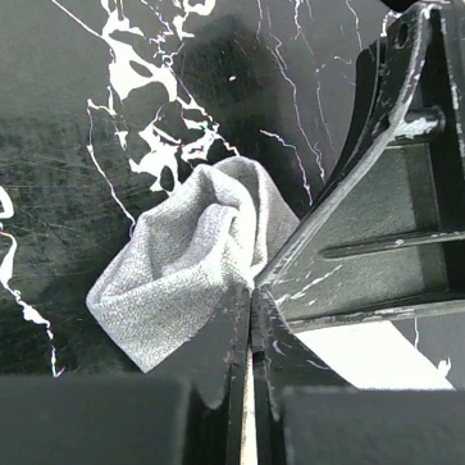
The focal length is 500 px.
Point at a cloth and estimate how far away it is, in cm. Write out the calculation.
Pixel: (214, 233)
Opposite edges: (105, 329), (273, 185)
Span in the image = sqrt((273 - 105)**2 + (329 - 185)**2) = 221 px
Physical span ~ 8.3 cm
Depth = focal length * physical span / span in the image = 500 * 8.3 / 221 = 18.8 cm
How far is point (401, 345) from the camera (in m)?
0.265
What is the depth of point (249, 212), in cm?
18.7
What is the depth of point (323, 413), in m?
0.033
